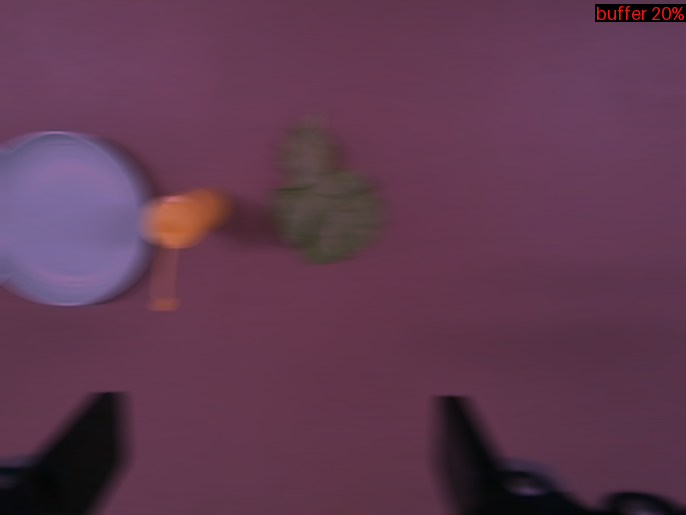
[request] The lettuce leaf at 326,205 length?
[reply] I'd put the lettuce leaf at 326,205 at 0.14 m.
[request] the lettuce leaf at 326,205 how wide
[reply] 0.10 m
